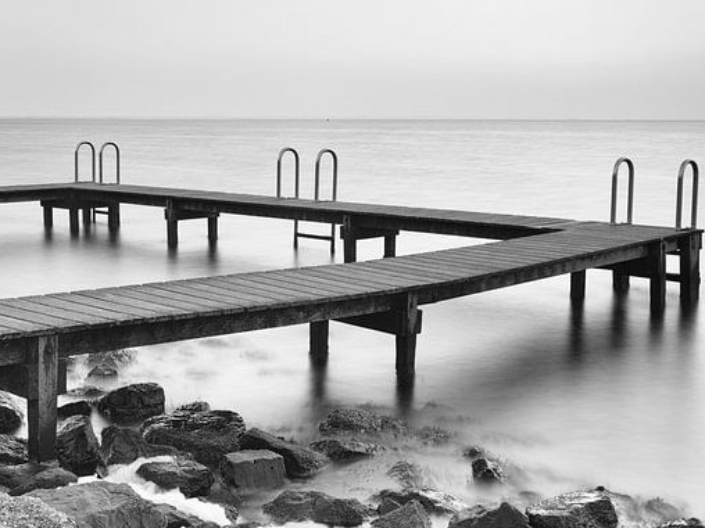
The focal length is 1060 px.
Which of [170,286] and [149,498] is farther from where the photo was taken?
[170,286]

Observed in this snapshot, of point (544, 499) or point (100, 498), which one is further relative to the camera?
point (544, 499)

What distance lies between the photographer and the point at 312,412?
7.09 m

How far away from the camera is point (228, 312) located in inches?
242

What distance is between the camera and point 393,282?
24.0ft

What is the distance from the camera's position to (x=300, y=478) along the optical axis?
567cm

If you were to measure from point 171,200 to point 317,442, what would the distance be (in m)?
8.68

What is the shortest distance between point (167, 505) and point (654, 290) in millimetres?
7108

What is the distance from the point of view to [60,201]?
16.2 m

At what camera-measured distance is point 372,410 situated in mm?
7067

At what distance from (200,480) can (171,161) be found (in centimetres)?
4209

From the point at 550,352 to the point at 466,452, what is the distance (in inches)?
119

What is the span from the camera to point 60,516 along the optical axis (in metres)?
4.02

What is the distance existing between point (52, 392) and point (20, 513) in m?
1.51

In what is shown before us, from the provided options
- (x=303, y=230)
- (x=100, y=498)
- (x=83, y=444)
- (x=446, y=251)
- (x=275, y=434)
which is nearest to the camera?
(x=100, y=498)

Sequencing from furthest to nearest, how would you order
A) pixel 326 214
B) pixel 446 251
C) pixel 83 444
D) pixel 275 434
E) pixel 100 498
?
1. pixel 326 214
2. pixel 446 251
3. pixel 275 434
4. pixel 83 444
5. pixel 100 498

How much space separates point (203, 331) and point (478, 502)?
1825 mm

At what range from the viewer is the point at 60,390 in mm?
5526

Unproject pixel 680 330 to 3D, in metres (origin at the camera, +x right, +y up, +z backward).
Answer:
(3.09, -0.63, -10.19)

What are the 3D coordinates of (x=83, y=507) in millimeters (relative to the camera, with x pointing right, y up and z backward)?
(-1087, -989, -4262)

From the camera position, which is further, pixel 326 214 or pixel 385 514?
pixel 326 214

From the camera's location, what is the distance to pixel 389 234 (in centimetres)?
1285

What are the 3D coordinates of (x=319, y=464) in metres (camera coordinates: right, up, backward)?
(-0.18, -1.11, -5.85)
